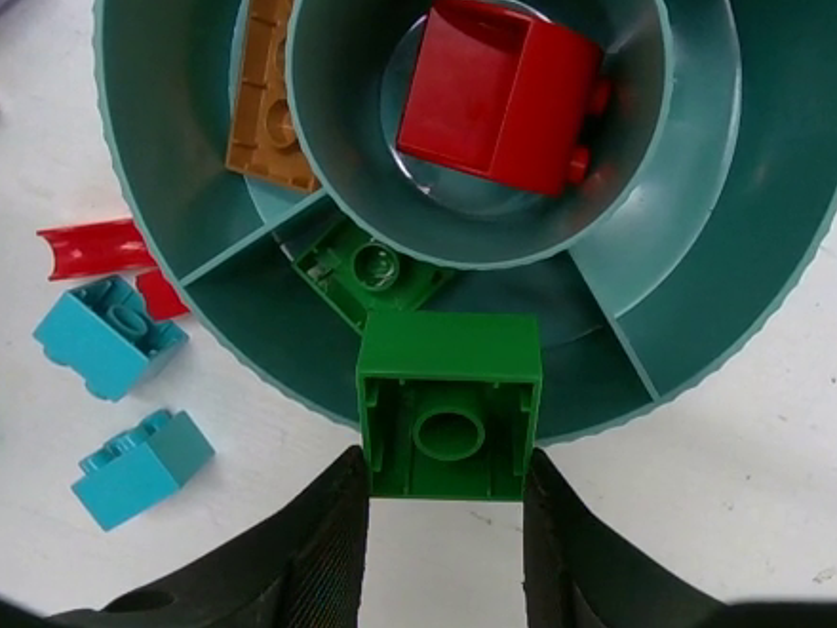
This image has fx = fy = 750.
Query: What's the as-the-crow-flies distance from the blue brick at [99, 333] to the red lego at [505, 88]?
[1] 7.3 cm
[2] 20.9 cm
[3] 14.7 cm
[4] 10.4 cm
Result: 3
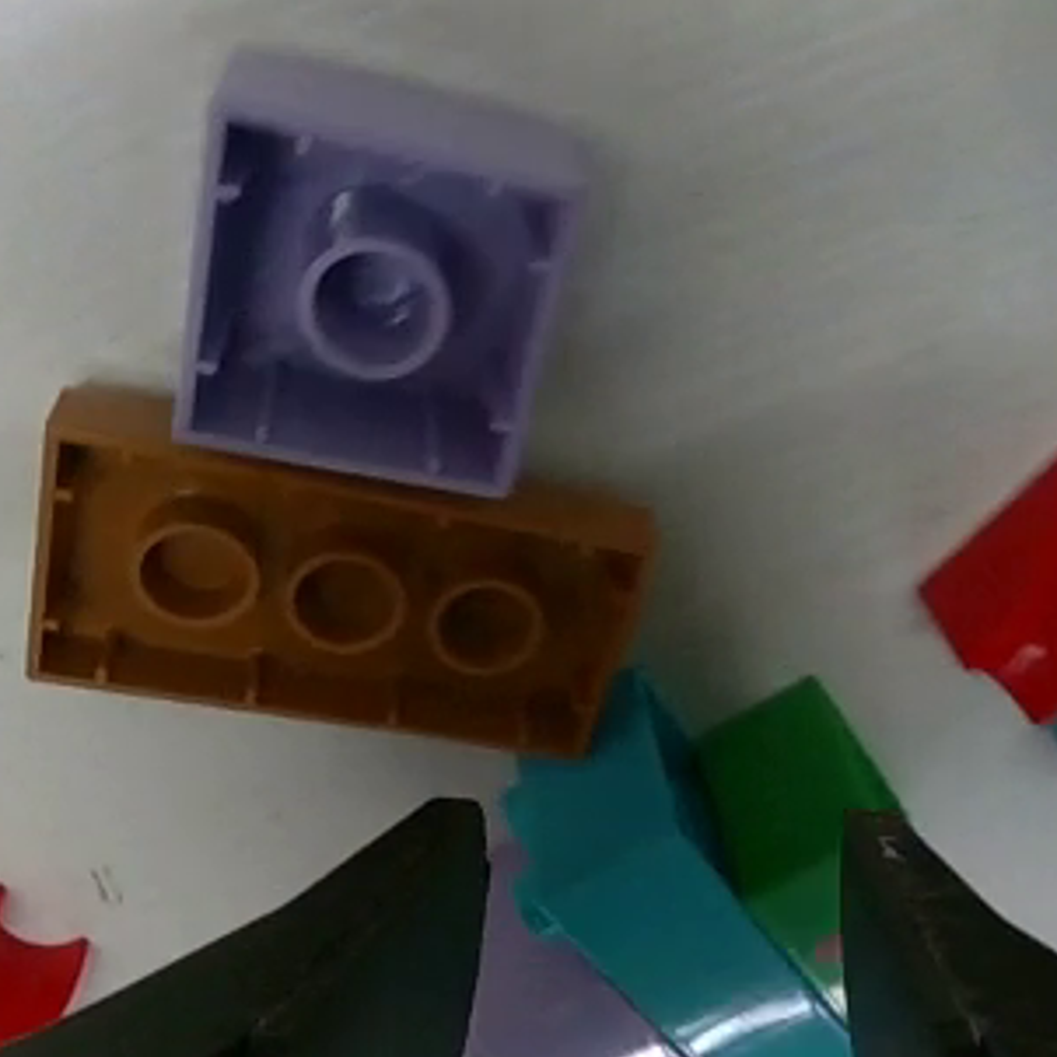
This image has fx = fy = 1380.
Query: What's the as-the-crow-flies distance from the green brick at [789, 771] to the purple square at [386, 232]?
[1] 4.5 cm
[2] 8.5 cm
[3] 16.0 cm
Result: 2
